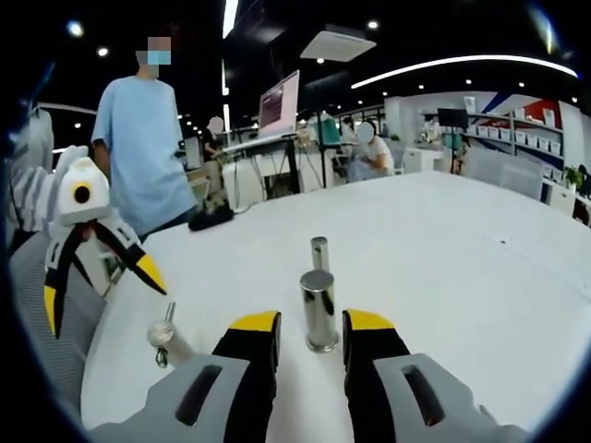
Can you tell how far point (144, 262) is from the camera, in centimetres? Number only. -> 14.8
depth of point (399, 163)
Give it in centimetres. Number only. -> 215.7
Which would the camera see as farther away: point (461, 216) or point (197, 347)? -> point (461, 216)
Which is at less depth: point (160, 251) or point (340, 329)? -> point (340, 329)
